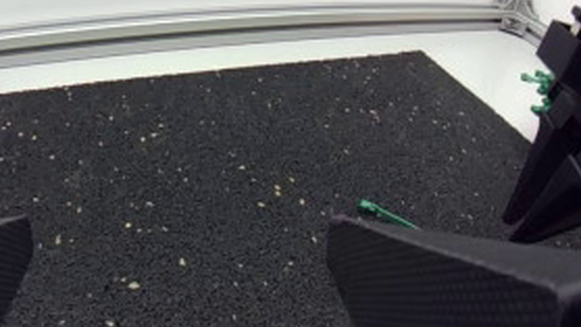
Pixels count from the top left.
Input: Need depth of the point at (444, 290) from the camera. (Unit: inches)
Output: 2.9 in.
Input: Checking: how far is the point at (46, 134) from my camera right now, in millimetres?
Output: 365 mm.
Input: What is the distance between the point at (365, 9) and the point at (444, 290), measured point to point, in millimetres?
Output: 654 mm.
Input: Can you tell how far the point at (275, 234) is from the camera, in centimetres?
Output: 33.4 cm.
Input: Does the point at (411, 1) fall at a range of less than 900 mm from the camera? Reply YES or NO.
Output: YES.
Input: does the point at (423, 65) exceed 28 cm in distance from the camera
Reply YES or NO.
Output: YES.
